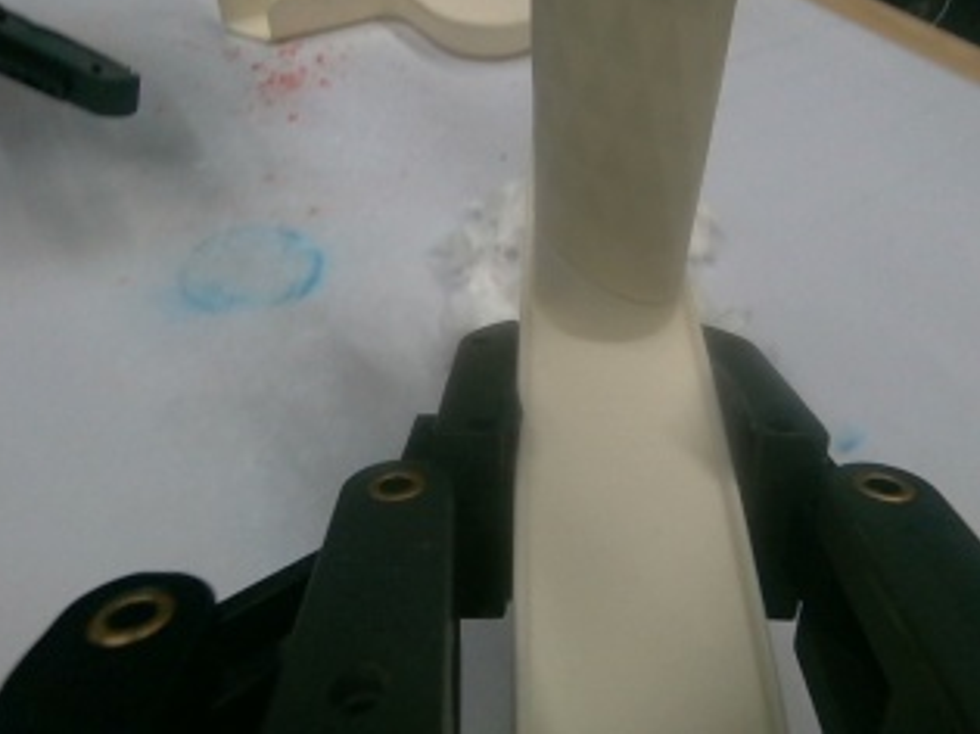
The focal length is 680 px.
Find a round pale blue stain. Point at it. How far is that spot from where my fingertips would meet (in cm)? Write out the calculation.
Where the fingertips would meet: pixel (599, 412), depth ~ 11.2 cm
Round pale blue stain: pixel (253, 269), depth ~ 23.8 cm
Ahead = object depth - fingertip depth = 23.8 - 11.2 = 12.6 cm
Right of the fingertips ~ -11.2 cm
Down from the fingertips ~ -4.1 cm
Distance = sqrt(ahead**2 + right**2 + down**2) = sqrt(12.6**2 + (-11.2)**2 + (-4.1)**2) = 17.3 cm
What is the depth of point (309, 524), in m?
0.180
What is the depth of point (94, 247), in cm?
23.9
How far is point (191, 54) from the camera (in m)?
0.327
